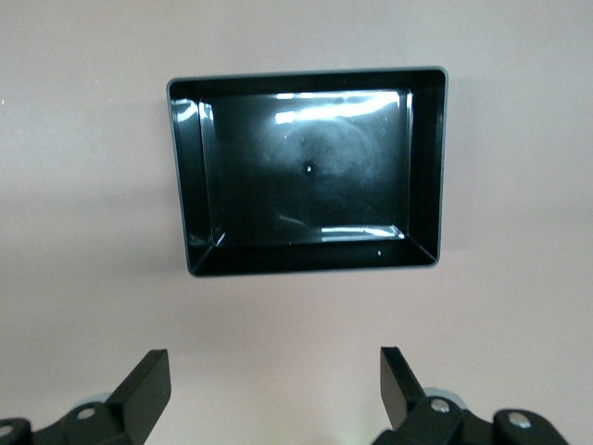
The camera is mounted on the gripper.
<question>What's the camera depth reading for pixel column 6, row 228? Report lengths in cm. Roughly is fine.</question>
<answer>About 54 centimetres.</answer>
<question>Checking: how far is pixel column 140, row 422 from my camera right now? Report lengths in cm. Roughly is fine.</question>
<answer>The camera is 12 centimetres from pixel column 140, row 422.</answer>
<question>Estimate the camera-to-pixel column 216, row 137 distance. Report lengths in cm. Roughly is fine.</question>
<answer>Its depth is about 51 centimetres.</answer>
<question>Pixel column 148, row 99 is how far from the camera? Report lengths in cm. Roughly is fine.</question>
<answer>About 50 centimetres from the camera.</answer>
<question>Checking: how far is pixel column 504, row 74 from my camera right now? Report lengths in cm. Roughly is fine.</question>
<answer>It's about 49 centimetres away.</answer>
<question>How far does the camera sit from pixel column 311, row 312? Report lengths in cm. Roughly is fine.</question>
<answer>Pixel column 311, row 312 sits about 58 centimetres away.</answer>
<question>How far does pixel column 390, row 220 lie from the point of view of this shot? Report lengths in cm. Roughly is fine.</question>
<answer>It's 54 centimetres away.</answer>
